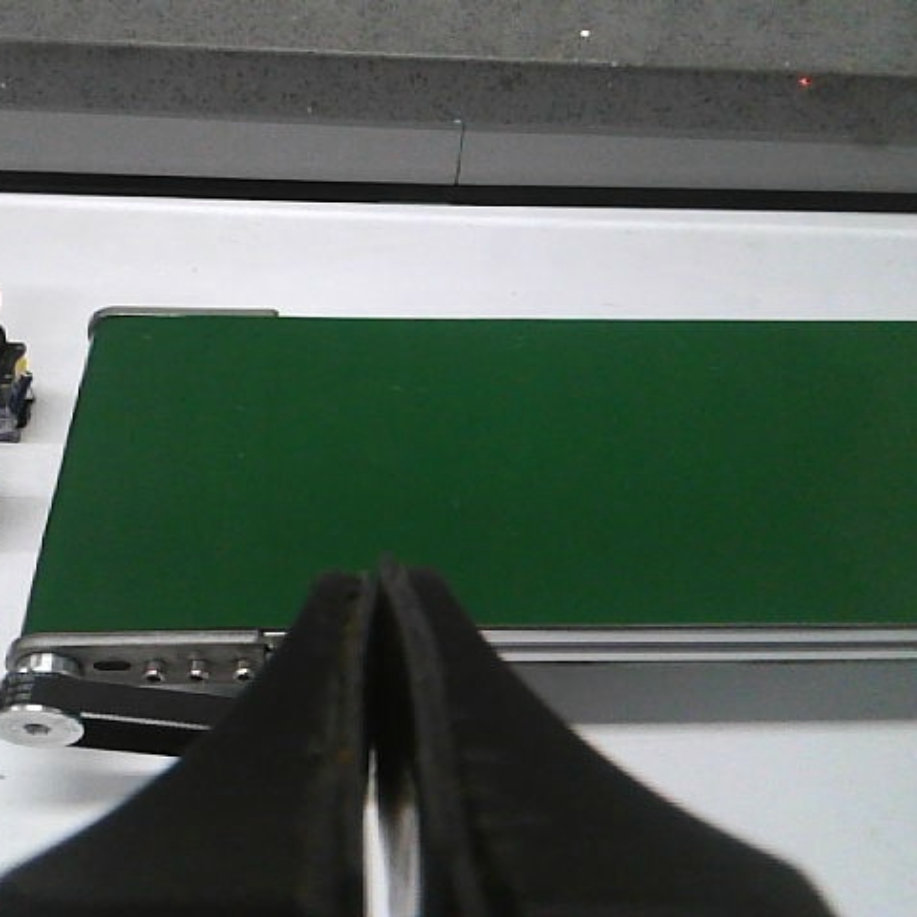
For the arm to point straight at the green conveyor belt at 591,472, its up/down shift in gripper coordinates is 2.8 in down.
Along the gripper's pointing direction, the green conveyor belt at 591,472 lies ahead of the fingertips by 9.0 in.
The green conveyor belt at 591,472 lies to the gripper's right.
